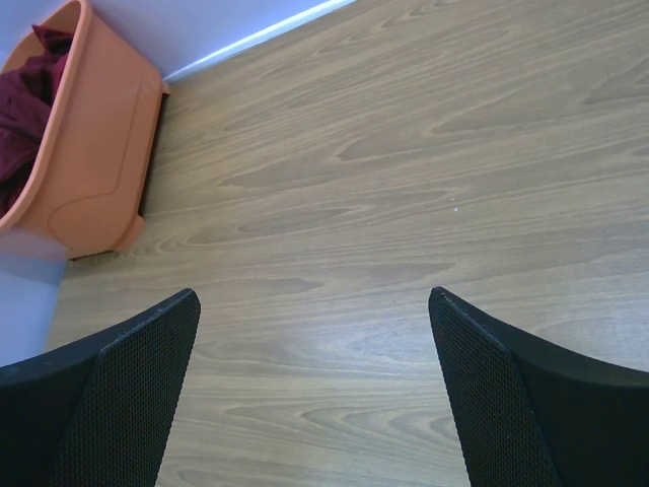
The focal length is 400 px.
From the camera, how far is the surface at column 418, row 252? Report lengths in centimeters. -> 37.7
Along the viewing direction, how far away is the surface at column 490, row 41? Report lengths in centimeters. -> 40.7
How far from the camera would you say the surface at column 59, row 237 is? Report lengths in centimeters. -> 53.4
